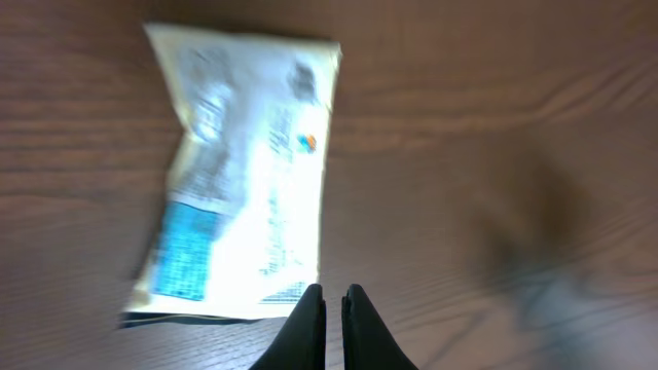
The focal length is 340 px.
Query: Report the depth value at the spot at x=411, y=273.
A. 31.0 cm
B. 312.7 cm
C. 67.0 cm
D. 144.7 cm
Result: A.
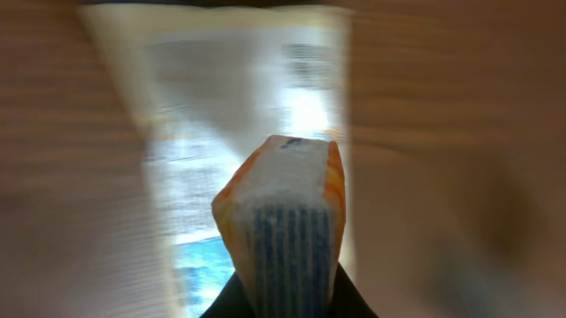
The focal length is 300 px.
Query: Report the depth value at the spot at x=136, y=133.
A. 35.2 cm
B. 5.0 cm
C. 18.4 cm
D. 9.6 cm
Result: C.
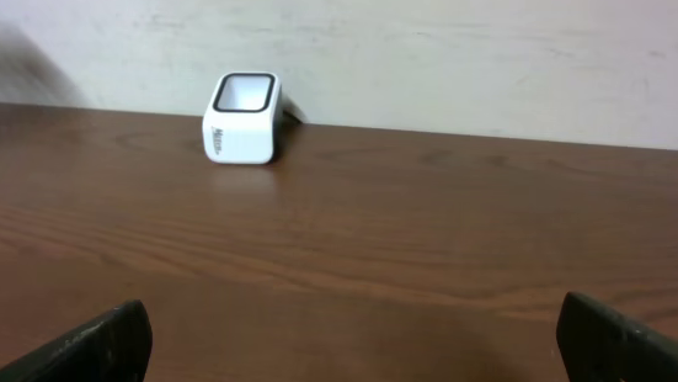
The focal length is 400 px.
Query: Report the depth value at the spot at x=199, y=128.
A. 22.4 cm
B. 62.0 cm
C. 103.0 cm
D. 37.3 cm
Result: B.
